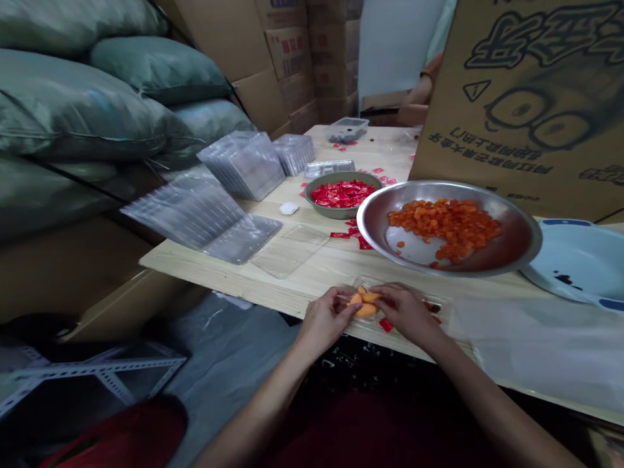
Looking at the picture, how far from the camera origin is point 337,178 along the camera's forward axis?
2.250ft

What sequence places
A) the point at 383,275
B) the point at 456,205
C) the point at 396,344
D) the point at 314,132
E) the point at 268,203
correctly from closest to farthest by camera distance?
the point at 396,344 → the point at 383,275 → the point at 456,205 → the point at 268,203 → the point at 314,132

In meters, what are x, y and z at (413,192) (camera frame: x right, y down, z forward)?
(0.252, -0.137, 0.484)

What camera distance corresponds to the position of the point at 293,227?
24.61 inches

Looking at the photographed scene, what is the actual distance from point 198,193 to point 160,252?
27.9 centimetres

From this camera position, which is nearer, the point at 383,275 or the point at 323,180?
the point at 383,275

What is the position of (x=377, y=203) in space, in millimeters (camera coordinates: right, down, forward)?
(163, -101, 493)

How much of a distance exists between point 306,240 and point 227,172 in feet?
1.192

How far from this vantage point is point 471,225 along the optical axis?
0.476 meters

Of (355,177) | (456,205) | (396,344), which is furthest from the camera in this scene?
(355,177)

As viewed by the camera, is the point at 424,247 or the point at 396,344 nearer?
the point at 396,344

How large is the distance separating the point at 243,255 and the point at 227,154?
381 millimetres

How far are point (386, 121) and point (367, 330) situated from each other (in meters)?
1.983

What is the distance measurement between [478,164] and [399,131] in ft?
2.243

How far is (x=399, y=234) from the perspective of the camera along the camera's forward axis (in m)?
0.531

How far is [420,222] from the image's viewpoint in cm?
52.3

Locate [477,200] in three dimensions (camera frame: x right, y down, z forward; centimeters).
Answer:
(42.1, -11.2, 47.7)

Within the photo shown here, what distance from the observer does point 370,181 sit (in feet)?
2.117

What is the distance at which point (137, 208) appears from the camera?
553 millimetres

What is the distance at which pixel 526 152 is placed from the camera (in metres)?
0.380

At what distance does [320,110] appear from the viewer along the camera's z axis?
1.662 metres

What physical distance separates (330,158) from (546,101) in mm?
698
